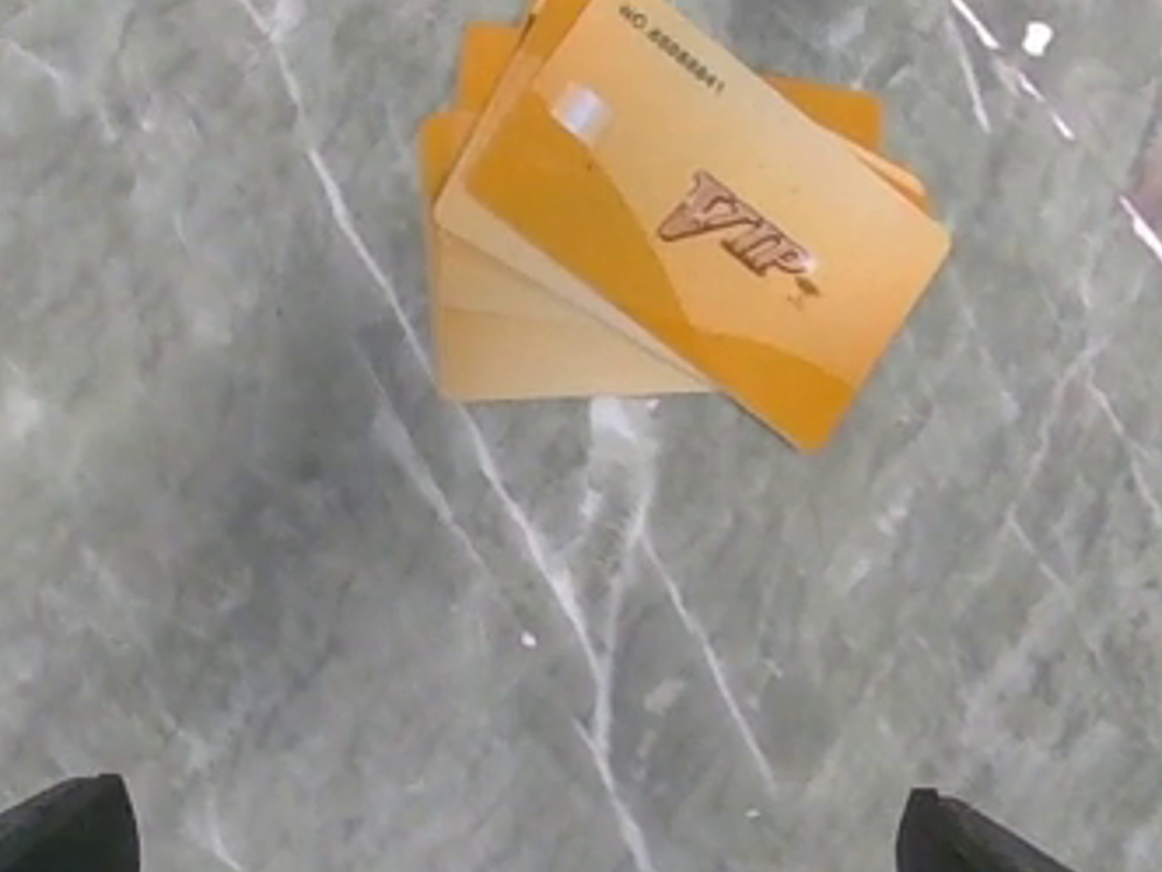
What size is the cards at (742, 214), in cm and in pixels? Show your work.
Actual size ≈ 10.7 cm
Endpoints: (420, 169), (947, 244)
Size in the image = √((947 − 420)² + (244 − 169)²) = 532 px
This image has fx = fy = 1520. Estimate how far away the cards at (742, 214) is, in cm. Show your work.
Depth = focal length × actual size / size in the image = 1520 × 10.7 / 532 = 30.6 cm
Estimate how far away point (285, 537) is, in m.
0.28
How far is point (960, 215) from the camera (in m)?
0.31
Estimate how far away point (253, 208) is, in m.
0.28
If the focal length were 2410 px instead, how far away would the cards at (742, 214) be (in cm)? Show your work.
Depth = focal length × actual size / size in the image = 2410 × 10.7 / 532 = 48.5 cm
